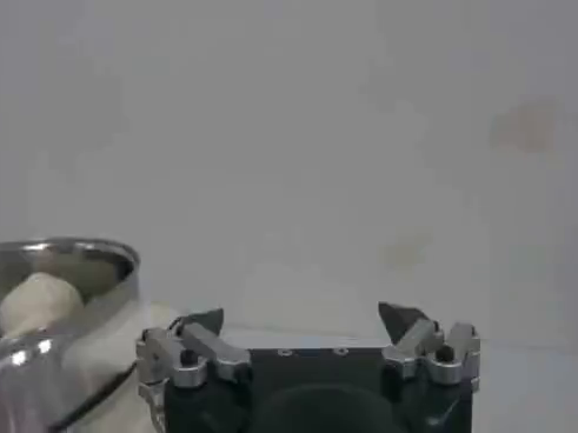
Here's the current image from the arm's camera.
Query: Straight-line distance, the spot at pixel (398, 157) to the spot at pixel (314, 218)? Use cm. Leave out the unit.
Result: 15.0
Query: what depth is the spot at pixel (59, 177) at
Use cm. Leave out the unit.
Result: 67.2
Query: Please verify whether the lens is less than 40cm from the spot at pixel (5, 202).
Result: No.
